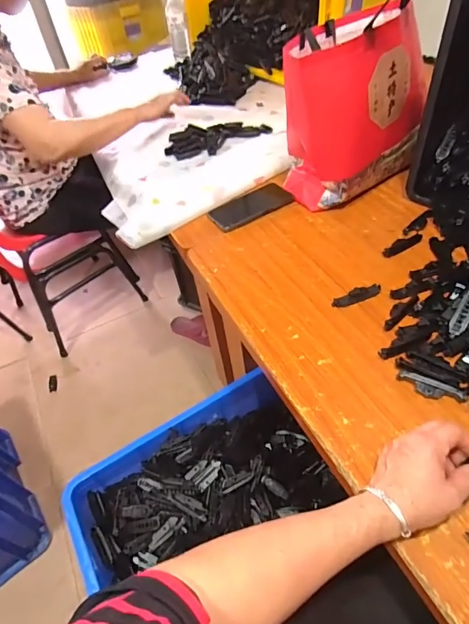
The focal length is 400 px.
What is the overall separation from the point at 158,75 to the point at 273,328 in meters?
1.15

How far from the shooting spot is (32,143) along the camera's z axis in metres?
0.89

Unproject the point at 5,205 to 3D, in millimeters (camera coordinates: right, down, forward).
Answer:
(-608, -283, 1077)

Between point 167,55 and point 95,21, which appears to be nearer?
point 167,55

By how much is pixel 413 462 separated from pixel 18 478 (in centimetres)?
103.7

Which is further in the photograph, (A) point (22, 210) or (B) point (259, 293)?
(A) point (22, 210)

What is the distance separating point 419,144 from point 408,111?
95 millimetres

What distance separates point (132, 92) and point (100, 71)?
0.21m

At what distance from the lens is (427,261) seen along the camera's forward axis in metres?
0.66

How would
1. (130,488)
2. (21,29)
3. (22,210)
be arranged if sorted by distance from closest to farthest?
1. (130,488)
2. (22,210)
3. (21,29)

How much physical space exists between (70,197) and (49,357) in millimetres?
553

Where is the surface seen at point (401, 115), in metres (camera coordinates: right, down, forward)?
(0.307, -0.362, 0.744)

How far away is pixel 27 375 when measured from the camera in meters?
1.31

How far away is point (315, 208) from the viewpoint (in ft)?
2.55

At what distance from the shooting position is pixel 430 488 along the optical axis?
0.38 metres

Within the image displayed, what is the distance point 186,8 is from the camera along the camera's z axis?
4.282 ft

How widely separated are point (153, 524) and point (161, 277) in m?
0.99

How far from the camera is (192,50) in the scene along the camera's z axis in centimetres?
136.9

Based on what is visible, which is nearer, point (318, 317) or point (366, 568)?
point (366, 568)

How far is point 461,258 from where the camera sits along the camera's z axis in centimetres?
65.4

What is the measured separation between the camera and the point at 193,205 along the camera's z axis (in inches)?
31.27

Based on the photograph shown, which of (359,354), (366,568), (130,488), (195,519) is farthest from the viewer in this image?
(130,488)

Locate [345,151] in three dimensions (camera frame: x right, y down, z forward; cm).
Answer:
(19.4, -28.1, 70.9)
